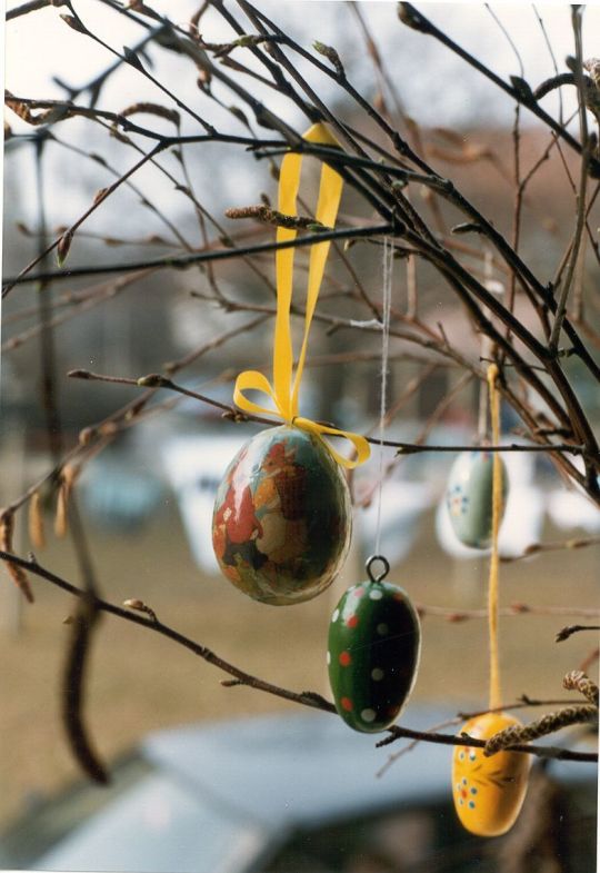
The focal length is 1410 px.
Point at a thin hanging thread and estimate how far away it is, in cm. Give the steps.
Location: (495, 541)
Endpoints: (495, 364), (495, 707)
Size in pixels = 707 − 364 = 343 px
Actual size ≈ 13.4 cm
Depth = focal length × actual size ÷ size in pixels = 1410 × 13.4 ÷ 343 = 55.1 cm
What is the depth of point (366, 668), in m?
0.477
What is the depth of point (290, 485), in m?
0.476
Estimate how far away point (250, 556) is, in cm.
47.4
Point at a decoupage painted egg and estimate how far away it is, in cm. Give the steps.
Location: (281, 517)
Endpoints: (277, 604), (286, 426)
Size in pixels = √((286 − 277)² + (604 − 426)²) = 178 px
Actual size ≈ 6.0 cm
Depth = focal length × actual size ÷ size in pixels = 1410 × 6.0 ÷ 178 = 47.5 cm
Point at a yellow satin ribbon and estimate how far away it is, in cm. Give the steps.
Location: (283, 304)
Endpoints: (293, 424), (313, 127)
Size in pixels = √((313 − 293)² + (424 − 127)²) = 298 px
Actual size ≈ 10.1 cm
Depth = focal length × actual size ÷ size in pixels = 1410 × 10.1 ÷ 298 = 47.8 cm
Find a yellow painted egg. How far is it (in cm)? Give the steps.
Location: (488, 780)
Endpoints: (488, 835), (489, 713)
Size in pixels = √((489 − 488)² + (835 − 713)²) = 122 px
Actual size ≈ 4.5 cm
Depth = focal length × actual size ÷ size in pixels = 1410 × 4.5 ÷ 122 = 52.0 cm
